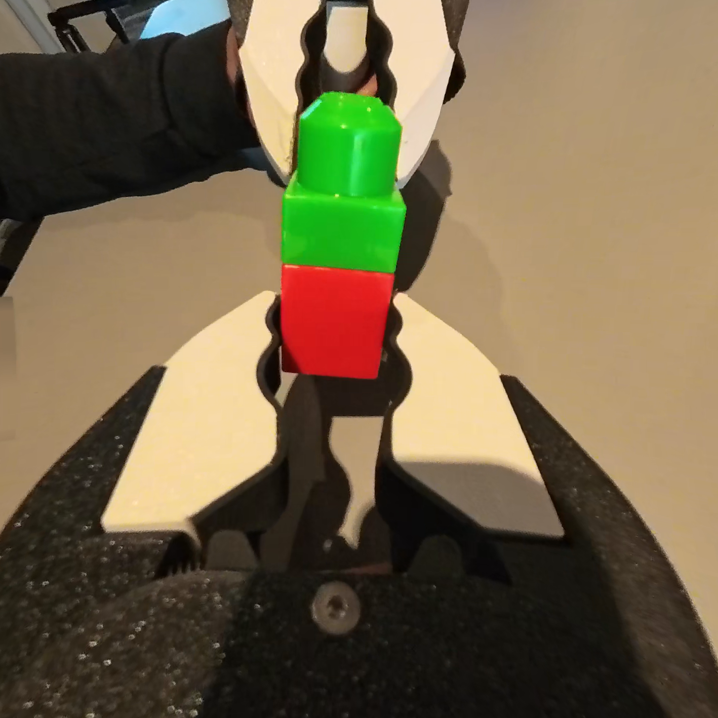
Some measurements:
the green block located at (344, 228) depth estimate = 10cm.
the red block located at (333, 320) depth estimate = 12cm.
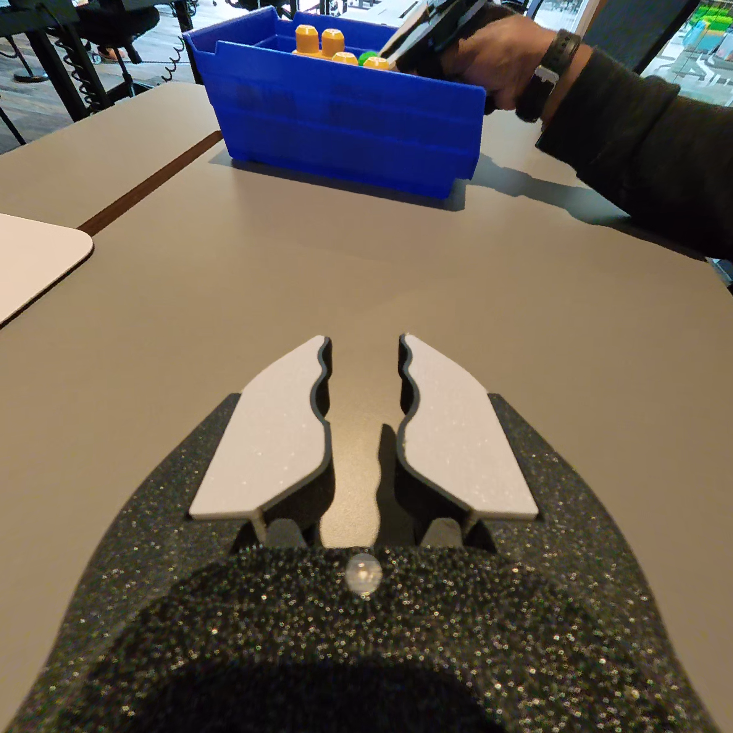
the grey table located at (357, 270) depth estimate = 27cm.
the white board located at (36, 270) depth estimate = 23cm.
